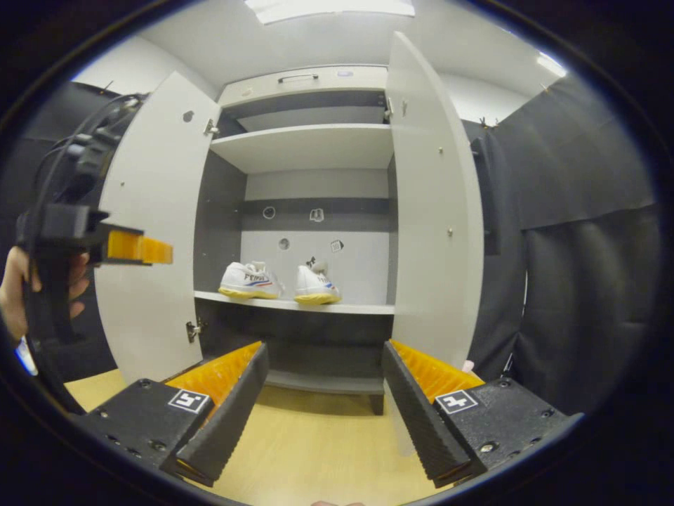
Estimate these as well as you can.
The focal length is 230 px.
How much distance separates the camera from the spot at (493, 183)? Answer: 92.4 cm.
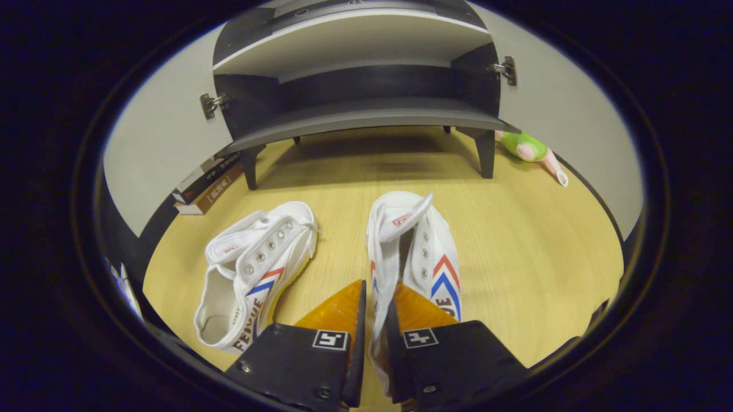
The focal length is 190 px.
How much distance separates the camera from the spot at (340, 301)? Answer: 10.9 cm.
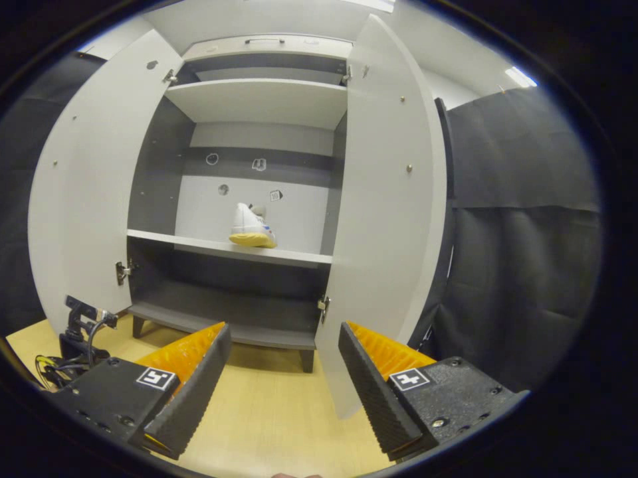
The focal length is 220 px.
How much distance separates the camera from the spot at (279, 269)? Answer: 61.1 cm.
